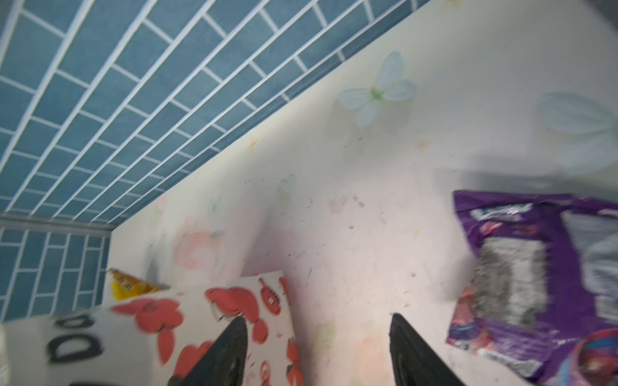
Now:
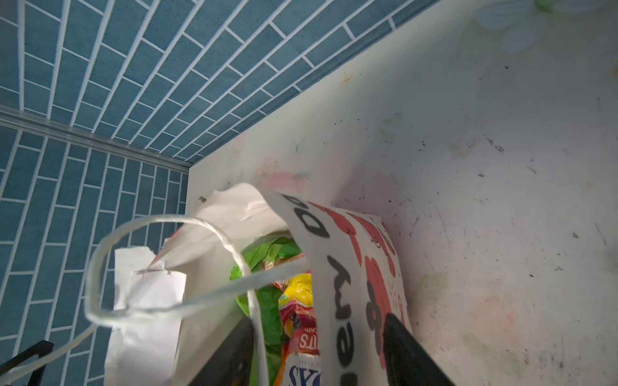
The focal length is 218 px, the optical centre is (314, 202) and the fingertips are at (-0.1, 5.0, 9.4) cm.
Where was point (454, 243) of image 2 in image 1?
[338, 291]
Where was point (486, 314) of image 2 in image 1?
[365, 356]
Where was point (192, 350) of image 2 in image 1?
out of view
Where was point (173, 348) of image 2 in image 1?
out of view
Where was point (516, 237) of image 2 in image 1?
[378, 281]
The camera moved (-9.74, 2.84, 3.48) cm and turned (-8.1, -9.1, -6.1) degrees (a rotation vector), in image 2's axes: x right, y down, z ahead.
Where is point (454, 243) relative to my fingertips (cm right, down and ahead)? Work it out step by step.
Match in image 1: (338, 291)
Lens distortion: small
Corrected for the turn = (338, 291) rotated by (8.1, 9.1, 6.1) degrees = (364, 262)
Disparity in x = 364 - 454 = -90 px
Pixels from centre = 364 - 314 = 50 px
Depth = (focal length × move right - pixels from centre × move ahead) / disparity = (218 × (-9.74) - 50 × 3.48) / (-90) = (-2123.32 - 174) / (-90) = -2297.32 / (-90) = 25.5 cm
Right of the camera ≈ 16.4 cm
Down from the camera ≈ 4.5 cm
Offset = (right, down, depth) - fingertips = (16.4, 4.5, 25.5) - (-0.1, 5.0, 9.4) = (16.5, -0.5, 16.1) cm
If I closed now, would that point be between the fingertips? no
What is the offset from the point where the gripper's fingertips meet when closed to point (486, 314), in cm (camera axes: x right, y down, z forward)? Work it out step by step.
Match in image 1: (365, 356)
Lens distortion: small
Corrected for the turn = (365, 356) rotated by (8.1, 9.1, 6.1) degrees = (382, 325)
Disparity in x = 382 - 486 = -104 px
Pixels from centre = 382 - 314 = 68 px
Depth = (focal length × move right - pixels from centre × move ahead) / disparity = (218 × (-9.74) - 68 × 3.48) / (-104) = (-2123.32 - 236.64) / (-104) = -2359.96 / (-104) = 22.7 cm
Right of the camera ≈ 18.0 cm
Down from the camera ≈ 11.0 cm
Offset = (right, down, depth) - fingertips = (18.0, 11.0, 22.7) - (-0.1, 5.0, 9.4) = (18.1, 6.0, 13.3) cm
If I closed now, would that point be between the fingertips? no
